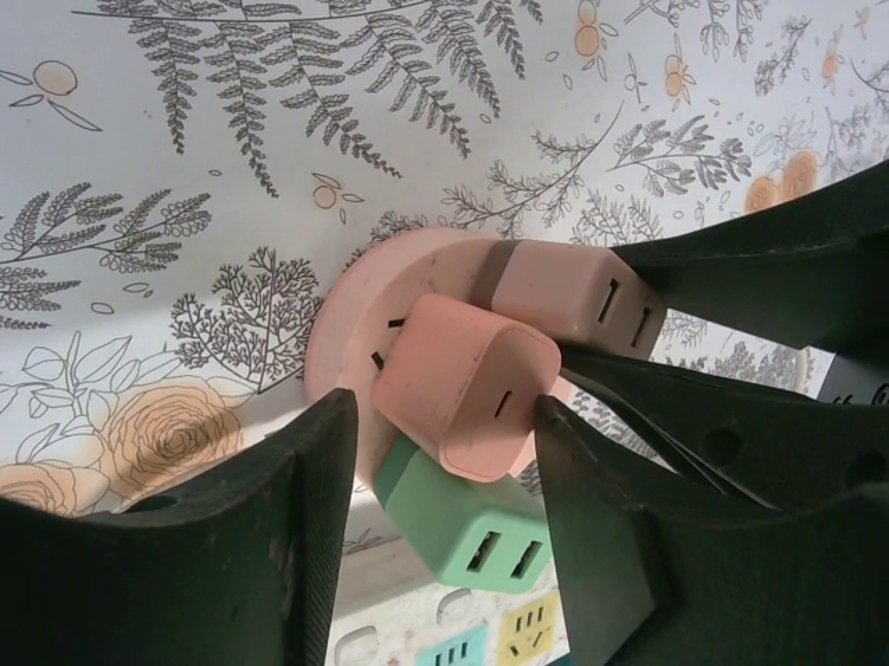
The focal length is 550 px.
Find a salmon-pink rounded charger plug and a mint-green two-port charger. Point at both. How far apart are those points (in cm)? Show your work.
Salmon-pink rounded charger plug: at (466, 382), depth ≈ 13.7 cm
Mint-green two-port charger: at (466, 534), depth ≈ 14.1 cm
Gap across the image ≈ 4.0 cm
Depth gap = 14.1 − 13.7 = 0.4 cm
Straight-line distance = √(gap across the image² + depth gap²) = √(4.0² + 0.4²) = 4.0 cm
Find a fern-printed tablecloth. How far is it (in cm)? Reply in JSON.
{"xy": [209, 139], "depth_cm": 15.3}
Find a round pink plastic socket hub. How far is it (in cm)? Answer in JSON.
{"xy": [347, 299], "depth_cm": 17.2}
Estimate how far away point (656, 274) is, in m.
0.149
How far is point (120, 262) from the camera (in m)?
0.149
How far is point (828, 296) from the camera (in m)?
0.121
